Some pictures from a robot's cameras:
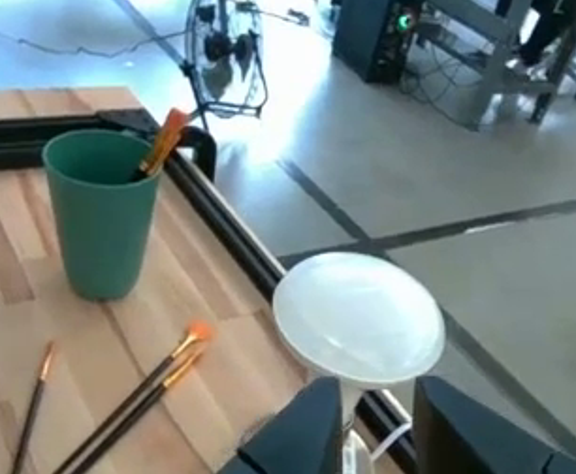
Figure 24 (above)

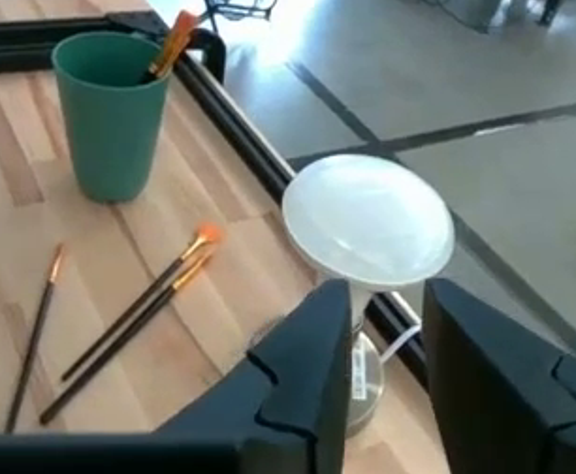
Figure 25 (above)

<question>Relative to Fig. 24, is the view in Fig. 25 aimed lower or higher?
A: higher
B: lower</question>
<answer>B: lower</answer>
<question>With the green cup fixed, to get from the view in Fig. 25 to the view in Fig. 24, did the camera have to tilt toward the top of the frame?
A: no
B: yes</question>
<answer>B: yes</answer>
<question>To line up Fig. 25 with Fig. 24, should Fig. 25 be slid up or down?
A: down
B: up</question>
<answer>A: down</answer>
